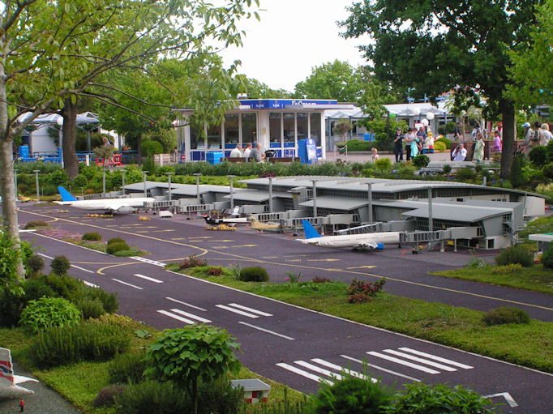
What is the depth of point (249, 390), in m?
6.534
